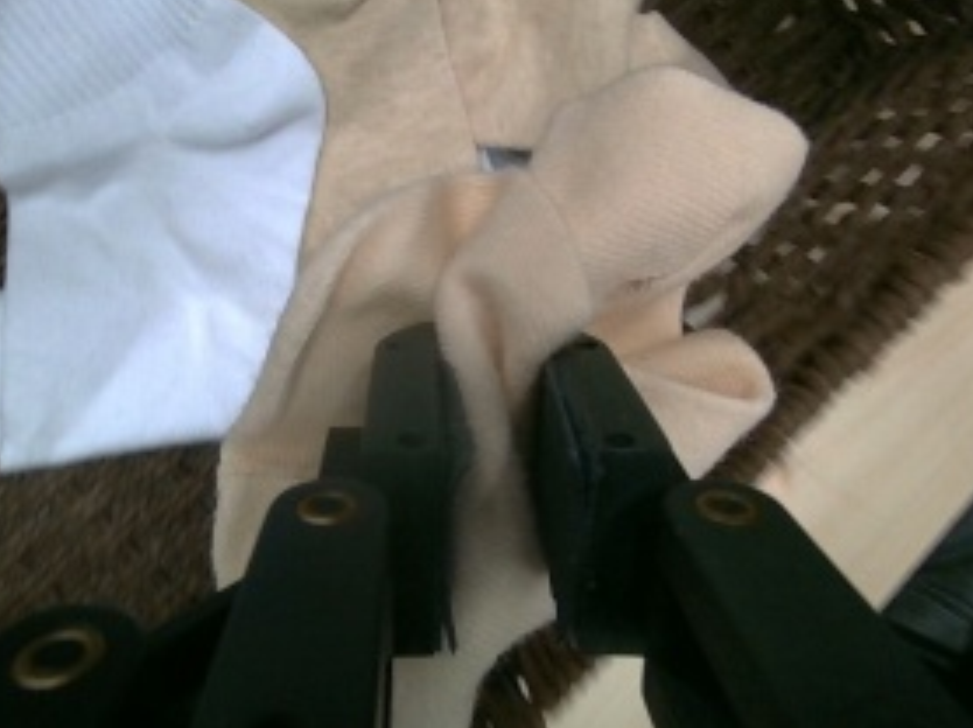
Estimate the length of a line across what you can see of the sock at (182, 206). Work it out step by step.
True size: about 7.9 cm
Endpoints: (1, 187), (304, 219)
Size in the image = sqrt((304 - 1)^2 + (219 - 187)^2) = 305 px
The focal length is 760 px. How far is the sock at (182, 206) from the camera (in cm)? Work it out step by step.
Distance = focal length * true size / size in the image = 760 * 7.9 / 305 = 19.7 cm
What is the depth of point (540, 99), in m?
0.218
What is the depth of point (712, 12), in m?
0.253
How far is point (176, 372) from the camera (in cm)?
21.1
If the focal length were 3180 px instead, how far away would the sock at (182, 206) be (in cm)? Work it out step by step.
Distance = focal length * true size / size in the image = 3180 * 7.9 / 305 = 82.4 cm
